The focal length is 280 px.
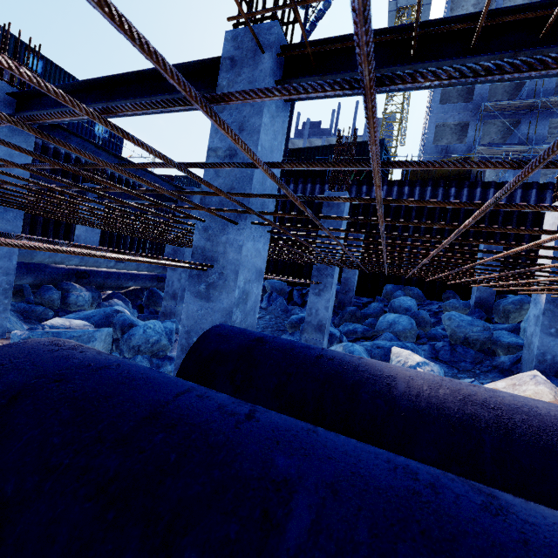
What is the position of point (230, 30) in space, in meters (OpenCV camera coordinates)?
(-0.51, -2.60, 2.93)

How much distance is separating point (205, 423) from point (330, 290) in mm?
6980

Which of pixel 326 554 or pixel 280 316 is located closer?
pixel 326 554

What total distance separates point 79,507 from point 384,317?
403 inches

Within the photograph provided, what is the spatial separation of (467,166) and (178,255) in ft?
30.4

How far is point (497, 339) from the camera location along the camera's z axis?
25.3 feet

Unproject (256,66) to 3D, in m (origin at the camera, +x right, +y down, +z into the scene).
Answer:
(-0.22, -2.13, 2.79)

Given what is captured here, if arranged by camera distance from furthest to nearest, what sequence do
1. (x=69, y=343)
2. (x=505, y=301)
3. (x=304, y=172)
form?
(x=304, y=172), (x=505, y=301), (x=69, y=343)

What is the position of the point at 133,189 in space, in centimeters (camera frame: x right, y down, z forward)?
(-114, -70, 218)

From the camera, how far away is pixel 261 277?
3256 mm

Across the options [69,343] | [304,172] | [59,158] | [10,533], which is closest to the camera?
[10,533]

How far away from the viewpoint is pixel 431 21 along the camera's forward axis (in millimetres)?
2344

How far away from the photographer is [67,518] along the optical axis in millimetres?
467

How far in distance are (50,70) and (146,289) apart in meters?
16.2

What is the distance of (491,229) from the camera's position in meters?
1.71

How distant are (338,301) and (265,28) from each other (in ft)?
34.4

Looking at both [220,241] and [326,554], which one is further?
[220,241]

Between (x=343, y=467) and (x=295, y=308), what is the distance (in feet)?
39.5

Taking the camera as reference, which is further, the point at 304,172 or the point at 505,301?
the point at 304,172

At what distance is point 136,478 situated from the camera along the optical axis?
500 mm

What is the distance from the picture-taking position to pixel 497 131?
2827 cm

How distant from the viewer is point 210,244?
290 centimetres

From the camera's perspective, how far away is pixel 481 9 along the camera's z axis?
92.9 feet
